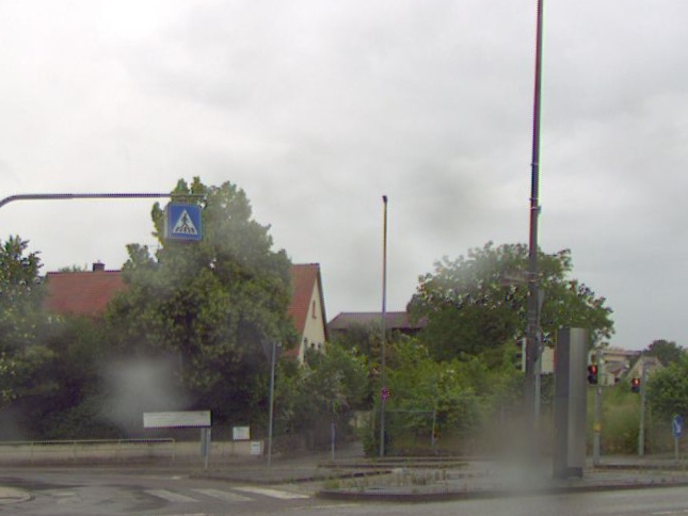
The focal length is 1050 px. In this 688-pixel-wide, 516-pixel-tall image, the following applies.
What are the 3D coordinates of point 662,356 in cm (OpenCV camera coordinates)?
(1189, 377, 4386)

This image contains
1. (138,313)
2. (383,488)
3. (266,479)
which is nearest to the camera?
(383,488)

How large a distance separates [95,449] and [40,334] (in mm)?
5913

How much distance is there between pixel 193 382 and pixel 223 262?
538cm

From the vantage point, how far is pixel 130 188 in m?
23.6

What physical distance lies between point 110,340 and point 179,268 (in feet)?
21.3

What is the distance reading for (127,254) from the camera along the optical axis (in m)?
44.7

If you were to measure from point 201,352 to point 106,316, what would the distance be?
485 centimetres

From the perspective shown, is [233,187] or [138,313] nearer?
[138,313]

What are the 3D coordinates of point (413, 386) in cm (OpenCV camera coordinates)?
(277, 515, 4517)

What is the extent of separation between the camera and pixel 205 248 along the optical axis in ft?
140

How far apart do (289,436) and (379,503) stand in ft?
108

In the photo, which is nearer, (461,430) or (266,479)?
(266,479)

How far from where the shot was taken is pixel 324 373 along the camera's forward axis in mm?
50762

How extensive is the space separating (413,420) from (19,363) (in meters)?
17.3

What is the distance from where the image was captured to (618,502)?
16243 mm

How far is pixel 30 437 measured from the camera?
45.3m

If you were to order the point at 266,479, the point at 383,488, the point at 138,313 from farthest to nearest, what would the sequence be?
the point at 138,313 → the point at 266,479 → the point at 383,488

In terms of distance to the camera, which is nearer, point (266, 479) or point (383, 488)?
point (383, 488)

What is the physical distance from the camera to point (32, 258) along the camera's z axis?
6757 cm

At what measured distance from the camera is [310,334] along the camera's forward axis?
66987mm

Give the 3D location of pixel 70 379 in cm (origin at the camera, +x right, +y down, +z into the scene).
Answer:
(-1247, 519, 4700)

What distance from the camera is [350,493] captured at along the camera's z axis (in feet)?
56.0
